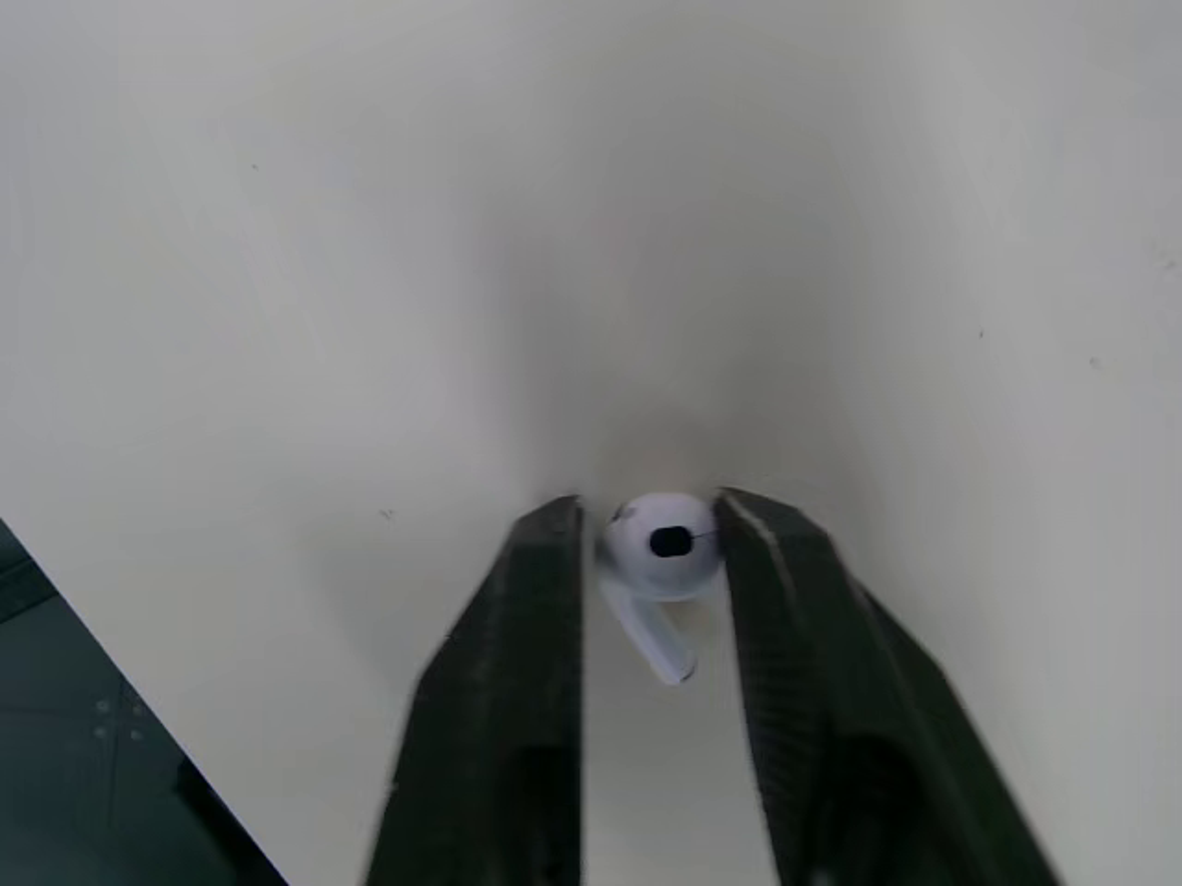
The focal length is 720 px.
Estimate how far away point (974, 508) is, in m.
0.102
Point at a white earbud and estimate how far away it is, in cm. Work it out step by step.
Pixel: (662, 536)
Edge pixels: (601, 581), (704, 592)
Apparent span = sqrt((704 - 601)**2 + (592 - 581)**2) = 104 px
Actual span ~ 1.4 cm
Distance from the camera = focal length * actual span / apparent span = 720 * 1.4 / 104 = 9.7 cm
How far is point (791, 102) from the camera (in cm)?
8.5
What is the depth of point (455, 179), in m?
0.087
